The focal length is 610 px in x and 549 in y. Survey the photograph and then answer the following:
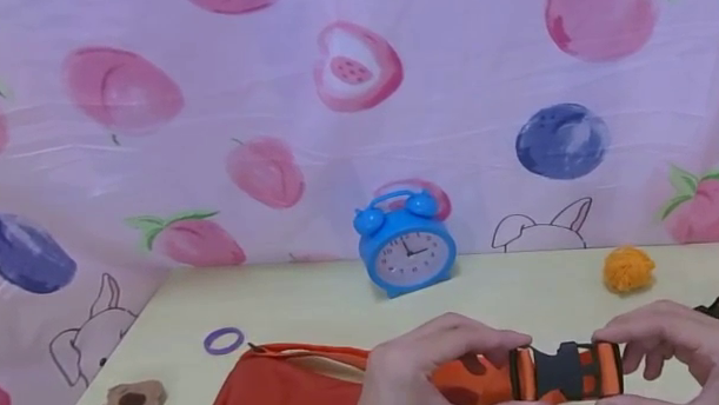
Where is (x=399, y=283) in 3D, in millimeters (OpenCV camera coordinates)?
(48, 104, 715)

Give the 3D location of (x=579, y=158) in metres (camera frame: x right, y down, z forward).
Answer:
(0.238, -0.053, 0.631)

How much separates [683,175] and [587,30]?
0.678 feet

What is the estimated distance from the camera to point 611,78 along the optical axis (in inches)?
22.43

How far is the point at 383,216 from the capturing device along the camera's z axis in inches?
26.76

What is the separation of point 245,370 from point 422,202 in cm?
26.0

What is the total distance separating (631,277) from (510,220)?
0.16m

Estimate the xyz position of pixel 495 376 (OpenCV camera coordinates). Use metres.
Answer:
(0.096, 0.138, 0.426)

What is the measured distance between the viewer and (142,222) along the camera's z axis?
77.9 cm

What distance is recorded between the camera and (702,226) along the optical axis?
64.6 cm

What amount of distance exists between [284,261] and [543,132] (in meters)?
0.40

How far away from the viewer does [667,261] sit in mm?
677

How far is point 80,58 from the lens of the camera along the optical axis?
0.60 metres

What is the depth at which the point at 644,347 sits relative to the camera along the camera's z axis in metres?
0.40

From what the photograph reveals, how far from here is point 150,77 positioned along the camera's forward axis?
2.013ft

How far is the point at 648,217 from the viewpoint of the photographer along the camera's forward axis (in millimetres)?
650
